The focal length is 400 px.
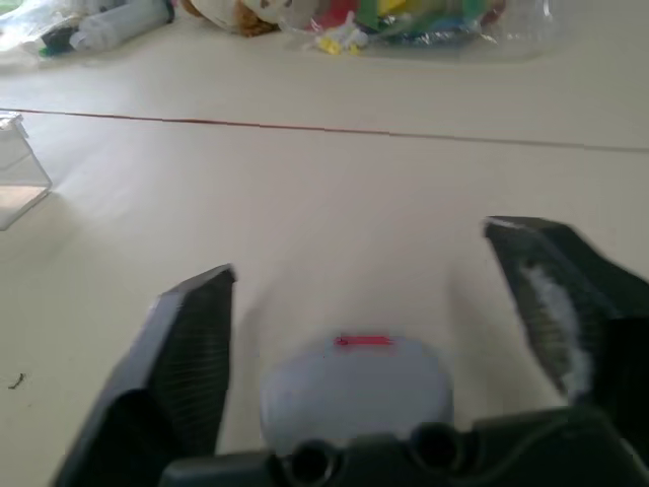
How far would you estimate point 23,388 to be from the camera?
11.9cm

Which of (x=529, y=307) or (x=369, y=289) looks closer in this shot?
(x=529, y=307)

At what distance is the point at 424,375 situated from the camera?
0.292 ft

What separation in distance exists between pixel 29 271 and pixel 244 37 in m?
0.296

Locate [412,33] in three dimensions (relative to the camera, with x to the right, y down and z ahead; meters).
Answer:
(0.065, -0.148, 0.281)

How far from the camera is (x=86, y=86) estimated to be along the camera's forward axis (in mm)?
329

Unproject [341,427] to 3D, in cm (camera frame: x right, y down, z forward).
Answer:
(0.4, 3.8, 8.2)

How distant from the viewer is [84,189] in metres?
0.206

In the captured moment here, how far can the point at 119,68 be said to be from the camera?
356 millimetres

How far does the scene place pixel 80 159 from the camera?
230mm

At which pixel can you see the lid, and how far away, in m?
(357, 384), 0.088 m

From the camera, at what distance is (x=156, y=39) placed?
0.412 metres

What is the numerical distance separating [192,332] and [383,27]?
0.273m

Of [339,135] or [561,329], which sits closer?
[561,329]

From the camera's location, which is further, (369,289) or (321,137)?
(321,137)

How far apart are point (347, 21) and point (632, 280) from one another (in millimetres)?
279

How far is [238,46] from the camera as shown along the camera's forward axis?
354 mm
